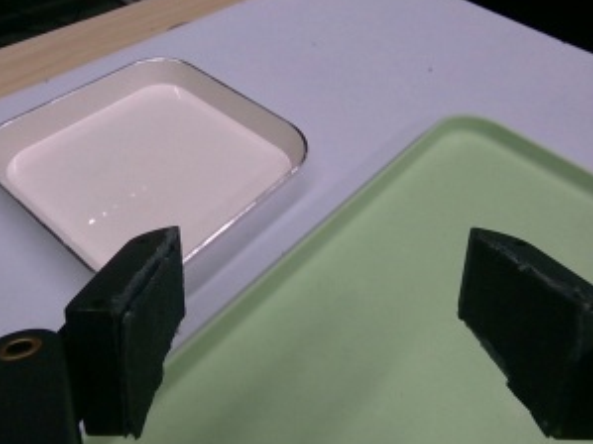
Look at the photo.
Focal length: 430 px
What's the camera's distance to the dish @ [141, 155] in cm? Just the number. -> 27.3
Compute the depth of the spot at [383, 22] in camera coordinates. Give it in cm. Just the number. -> 41.7
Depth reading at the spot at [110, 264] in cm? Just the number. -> 8.0
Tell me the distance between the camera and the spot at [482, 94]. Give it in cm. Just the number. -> 35.7
